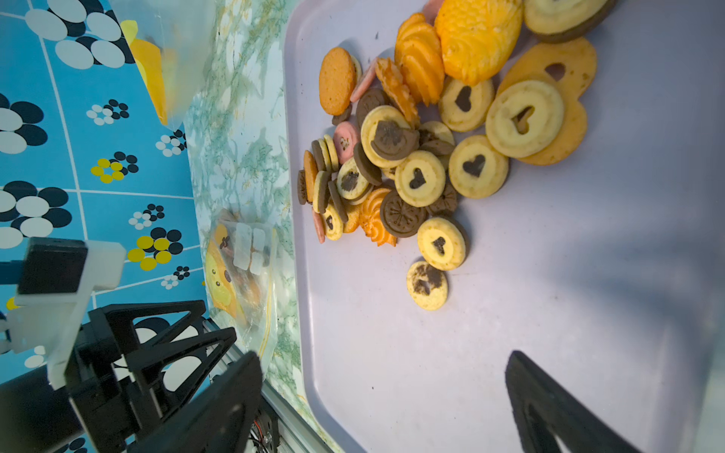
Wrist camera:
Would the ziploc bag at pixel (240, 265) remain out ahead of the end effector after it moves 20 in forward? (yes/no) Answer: no
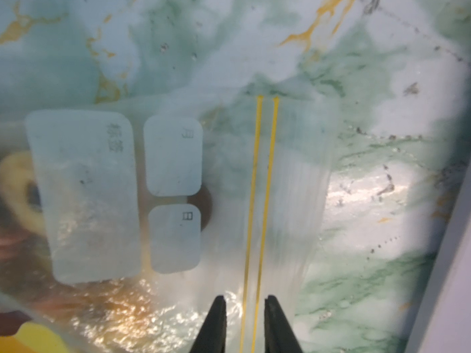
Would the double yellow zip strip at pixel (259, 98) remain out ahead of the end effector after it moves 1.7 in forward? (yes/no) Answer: no
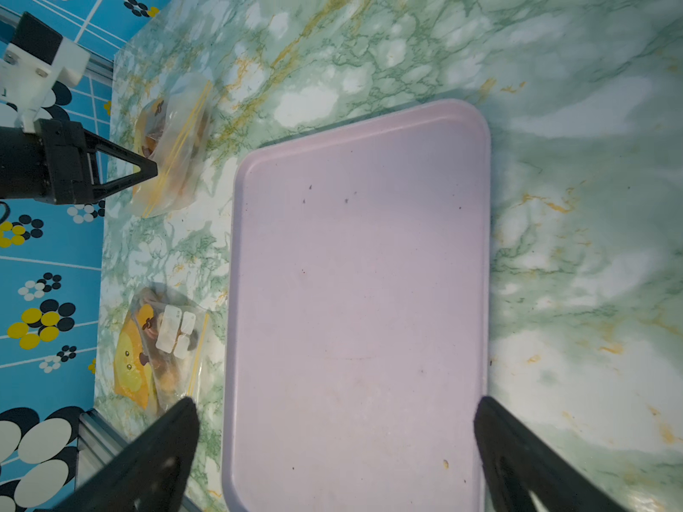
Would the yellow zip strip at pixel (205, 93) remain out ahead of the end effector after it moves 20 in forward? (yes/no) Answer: no
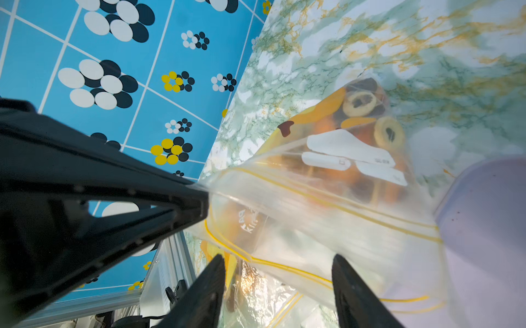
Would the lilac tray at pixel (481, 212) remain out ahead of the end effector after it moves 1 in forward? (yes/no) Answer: yes
